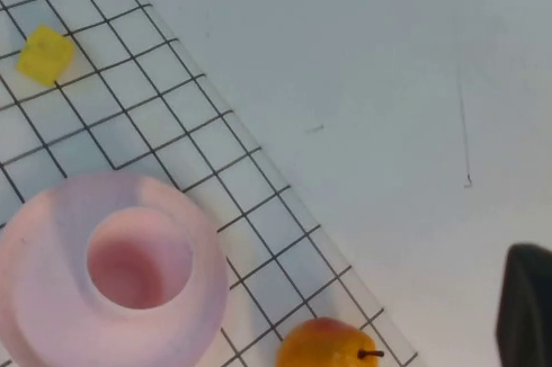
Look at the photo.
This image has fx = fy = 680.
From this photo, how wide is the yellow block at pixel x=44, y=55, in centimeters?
4.2 centimeters
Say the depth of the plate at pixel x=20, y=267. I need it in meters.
0.538 meters
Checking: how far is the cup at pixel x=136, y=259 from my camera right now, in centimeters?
54.5 centimeters
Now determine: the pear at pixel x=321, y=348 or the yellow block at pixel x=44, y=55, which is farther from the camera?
The yellow block
